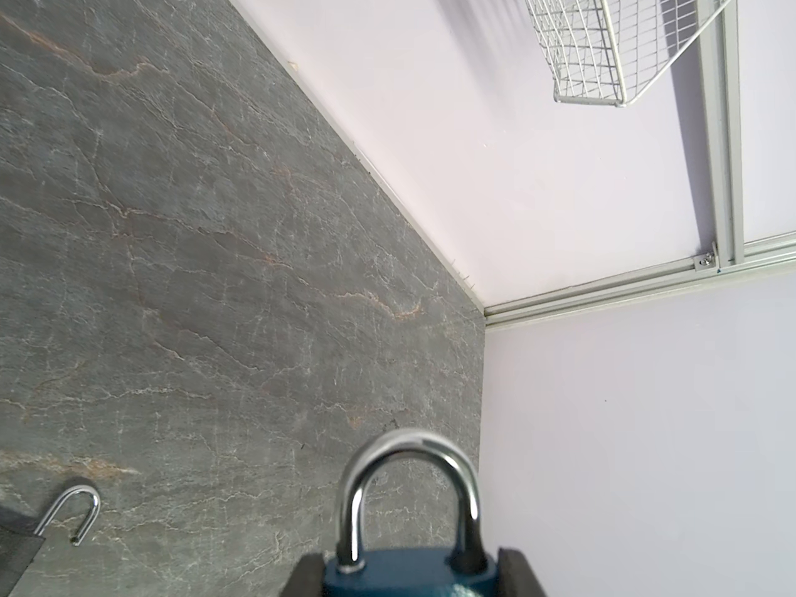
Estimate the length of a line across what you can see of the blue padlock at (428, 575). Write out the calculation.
Actual size: about 3.4 cm
Edges: (324, 578), (496, 574)
Apparent size = sqrt((496 - 324)^2 + (578 - 574)^2) = 172 px
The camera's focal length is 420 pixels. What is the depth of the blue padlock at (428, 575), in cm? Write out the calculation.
Depth = focal length * actual size / apparent size = 420 * 3.4 / 172 = 8.3 cm
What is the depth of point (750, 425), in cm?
56.8
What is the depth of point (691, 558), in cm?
54.3
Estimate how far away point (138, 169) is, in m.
0.31
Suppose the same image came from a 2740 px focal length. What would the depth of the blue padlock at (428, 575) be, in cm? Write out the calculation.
Depth = focal length * actual size / apparent size = 2740 * 3.4 / 172 = 54.2 cm
